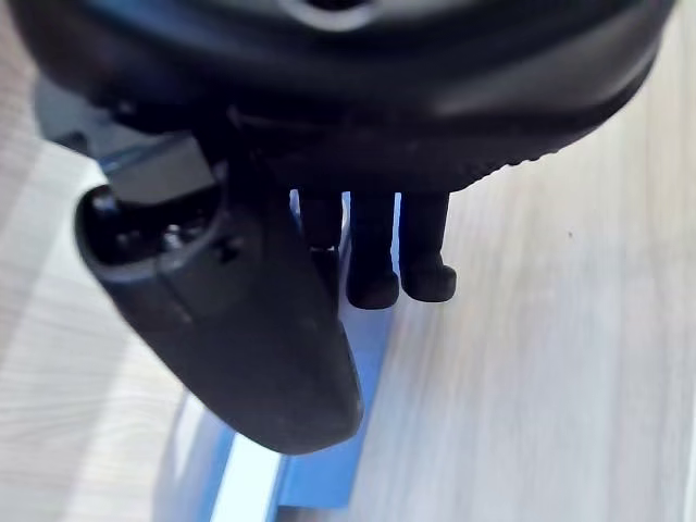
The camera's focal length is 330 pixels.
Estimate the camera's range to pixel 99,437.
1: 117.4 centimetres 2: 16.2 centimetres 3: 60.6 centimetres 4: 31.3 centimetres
4
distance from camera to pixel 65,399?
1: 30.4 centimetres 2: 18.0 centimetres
1
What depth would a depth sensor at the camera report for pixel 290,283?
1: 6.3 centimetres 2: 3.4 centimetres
1
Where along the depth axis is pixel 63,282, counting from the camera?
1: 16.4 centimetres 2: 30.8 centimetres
2
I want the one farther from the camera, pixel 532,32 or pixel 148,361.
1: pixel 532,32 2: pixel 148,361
2
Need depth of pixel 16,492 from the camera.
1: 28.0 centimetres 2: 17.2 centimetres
1
